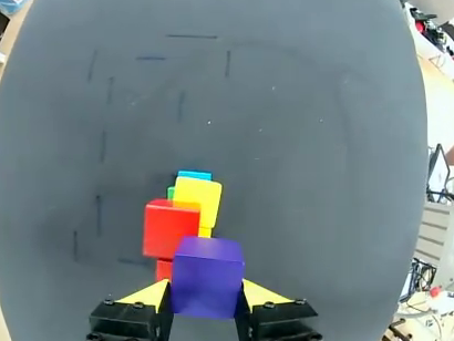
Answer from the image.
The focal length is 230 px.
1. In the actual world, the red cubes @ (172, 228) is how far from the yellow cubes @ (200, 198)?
Estimated: 0.037 m.
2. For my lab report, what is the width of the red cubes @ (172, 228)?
Something like 0.030 m.
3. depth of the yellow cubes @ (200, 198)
Roughly 0.154 m from the viewpoint.
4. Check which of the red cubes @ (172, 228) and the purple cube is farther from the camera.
I'd go with the red cubes.
